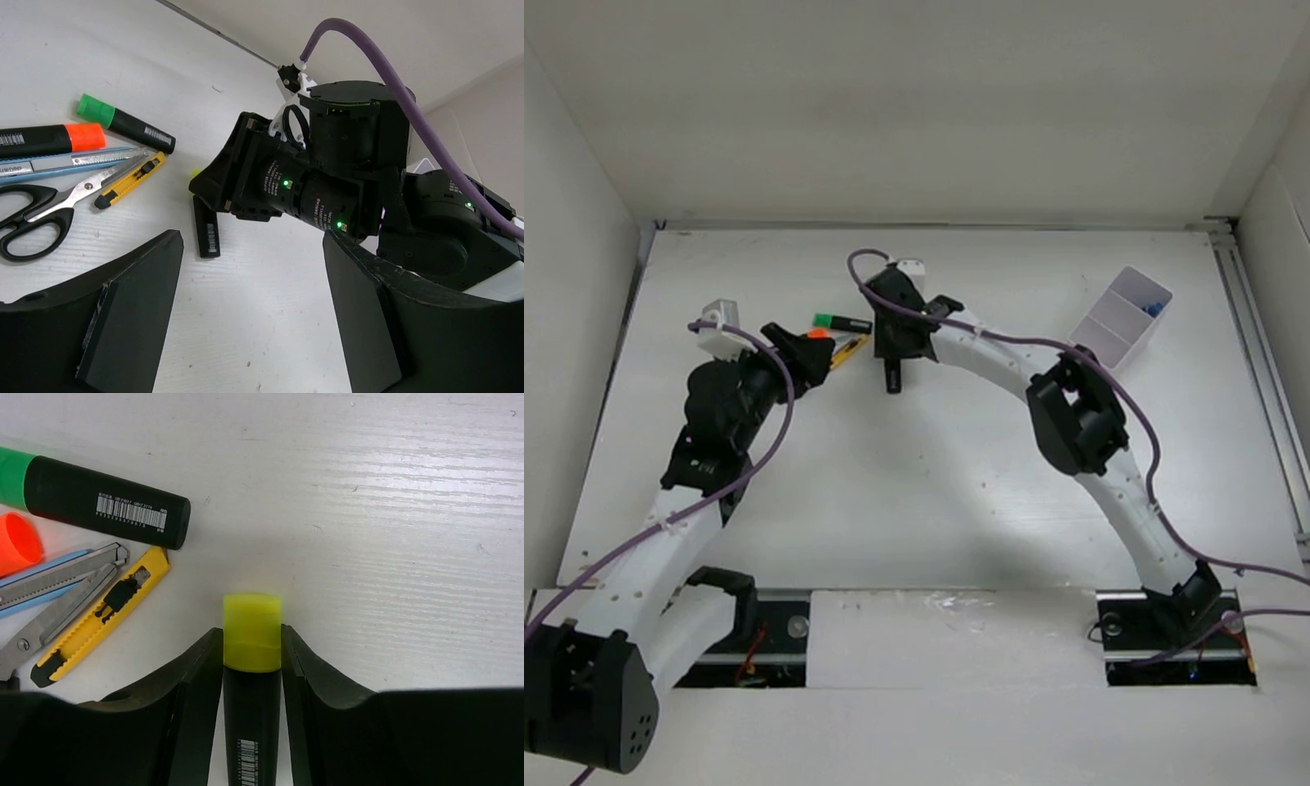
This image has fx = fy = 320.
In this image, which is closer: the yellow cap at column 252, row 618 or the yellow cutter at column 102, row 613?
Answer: The yellow cap.
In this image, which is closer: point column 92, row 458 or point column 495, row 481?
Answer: Point column 495, row 481.
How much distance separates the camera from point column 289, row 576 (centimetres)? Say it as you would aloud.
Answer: Fifteen centimetres.
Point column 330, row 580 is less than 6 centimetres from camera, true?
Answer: No.
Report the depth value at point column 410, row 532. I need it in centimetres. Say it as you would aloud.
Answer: Fourteen centimetres.
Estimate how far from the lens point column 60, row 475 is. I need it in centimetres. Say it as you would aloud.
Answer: Fourteen centimetres.
